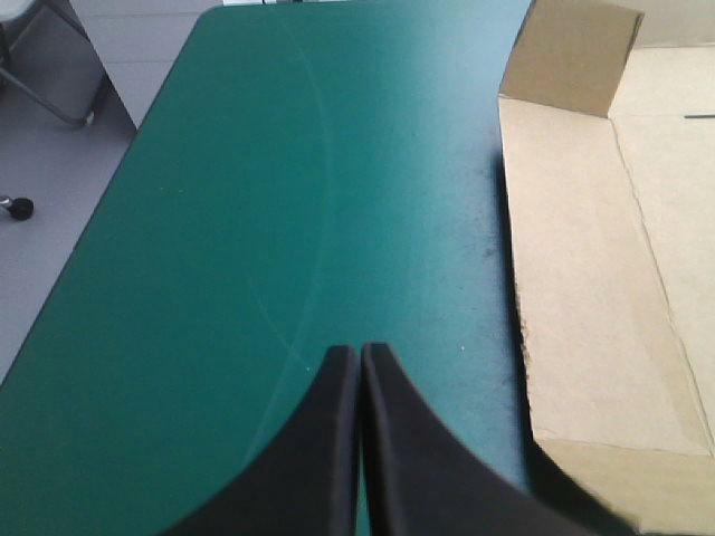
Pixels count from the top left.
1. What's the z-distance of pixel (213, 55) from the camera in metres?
0.543
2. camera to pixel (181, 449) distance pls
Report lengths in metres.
0.308
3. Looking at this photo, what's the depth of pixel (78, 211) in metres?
1.527
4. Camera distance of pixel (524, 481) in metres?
0.285
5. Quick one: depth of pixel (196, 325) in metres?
0.356
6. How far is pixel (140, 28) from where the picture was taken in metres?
1.369
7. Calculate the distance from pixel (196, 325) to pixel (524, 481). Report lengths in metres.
0.213
